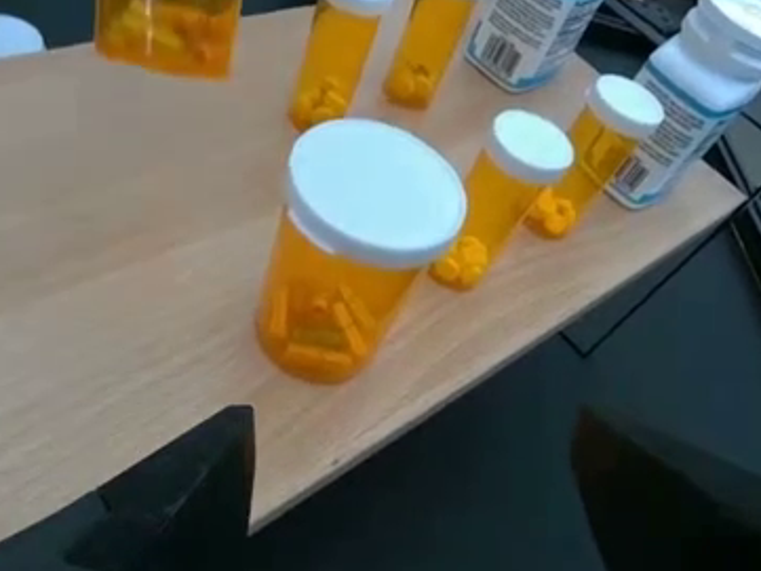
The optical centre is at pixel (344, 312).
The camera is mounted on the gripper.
Find the orange pill bottle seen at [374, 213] in the camera frame (x right, y down, z forward) and report its coordinates in meters. -> (0.006, -0.023, 0.157)
